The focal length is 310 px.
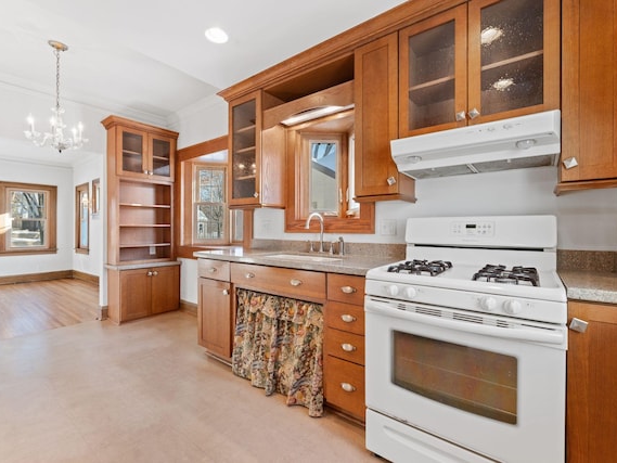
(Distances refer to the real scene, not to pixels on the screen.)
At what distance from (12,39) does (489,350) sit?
440 cm

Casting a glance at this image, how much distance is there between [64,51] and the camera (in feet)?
10.1

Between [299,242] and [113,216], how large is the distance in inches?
107

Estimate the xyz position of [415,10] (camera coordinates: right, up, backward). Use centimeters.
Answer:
(65, 133, -185)

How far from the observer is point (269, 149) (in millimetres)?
2887

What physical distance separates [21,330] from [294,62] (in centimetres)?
432

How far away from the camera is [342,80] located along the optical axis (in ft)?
8.58

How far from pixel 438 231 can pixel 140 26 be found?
2.50 metres

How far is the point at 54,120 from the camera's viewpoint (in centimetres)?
344

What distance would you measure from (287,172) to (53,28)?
231 cm

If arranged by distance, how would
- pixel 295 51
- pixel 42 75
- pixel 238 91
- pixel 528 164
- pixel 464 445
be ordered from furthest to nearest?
pixel 42 75
pixel 238 91
pixel 295 51
pixel 528 164
pixel 464 445

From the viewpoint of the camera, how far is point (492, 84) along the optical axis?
167cm

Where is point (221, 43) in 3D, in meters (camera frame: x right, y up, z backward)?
(-0.66, 1.44, -2.41)

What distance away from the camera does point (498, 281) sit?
131 centimetres

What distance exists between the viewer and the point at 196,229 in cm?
459

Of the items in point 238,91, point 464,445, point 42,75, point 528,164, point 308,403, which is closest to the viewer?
point 464,445

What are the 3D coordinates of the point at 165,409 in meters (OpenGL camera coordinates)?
(-0.96, -1.19, -2.11)

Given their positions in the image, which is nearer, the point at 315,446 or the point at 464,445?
the point at 464,445

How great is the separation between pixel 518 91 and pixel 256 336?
229cm

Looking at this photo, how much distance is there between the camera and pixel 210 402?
2.18 metres

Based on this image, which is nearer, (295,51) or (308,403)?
(308,403)

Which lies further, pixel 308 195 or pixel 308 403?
pixel 308 195

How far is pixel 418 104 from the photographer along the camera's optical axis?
195 centimetres
